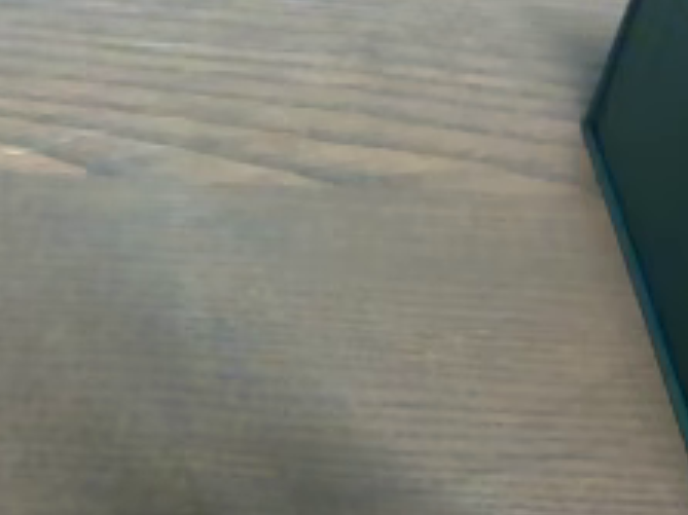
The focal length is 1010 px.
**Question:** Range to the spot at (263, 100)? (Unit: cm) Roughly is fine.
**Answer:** 34

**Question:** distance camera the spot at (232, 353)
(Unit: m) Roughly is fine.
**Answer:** 0.27

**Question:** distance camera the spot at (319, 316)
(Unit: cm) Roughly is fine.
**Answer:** 28

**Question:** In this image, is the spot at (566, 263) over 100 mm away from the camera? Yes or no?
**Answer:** yes

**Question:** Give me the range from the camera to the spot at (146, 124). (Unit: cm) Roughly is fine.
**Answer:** 33

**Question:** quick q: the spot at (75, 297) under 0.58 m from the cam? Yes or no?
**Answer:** yes

